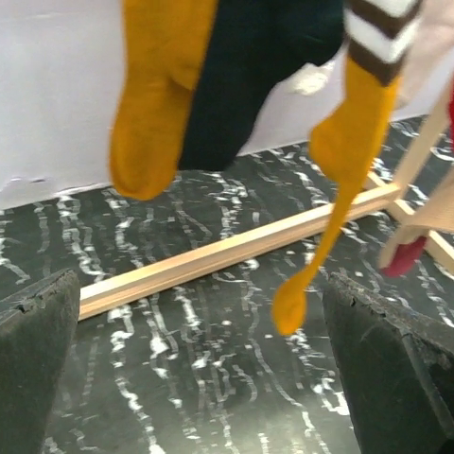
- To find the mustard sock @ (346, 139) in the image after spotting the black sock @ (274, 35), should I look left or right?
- right
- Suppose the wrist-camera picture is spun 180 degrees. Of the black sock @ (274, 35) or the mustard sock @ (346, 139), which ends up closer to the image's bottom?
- the black sock
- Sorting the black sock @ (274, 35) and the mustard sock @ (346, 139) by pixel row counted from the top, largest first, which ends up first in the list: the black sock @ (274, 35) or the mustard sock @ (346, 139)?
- the mustard sock
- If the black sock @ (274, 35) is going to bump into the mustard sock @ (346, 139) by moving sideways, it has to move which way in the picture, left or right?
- right
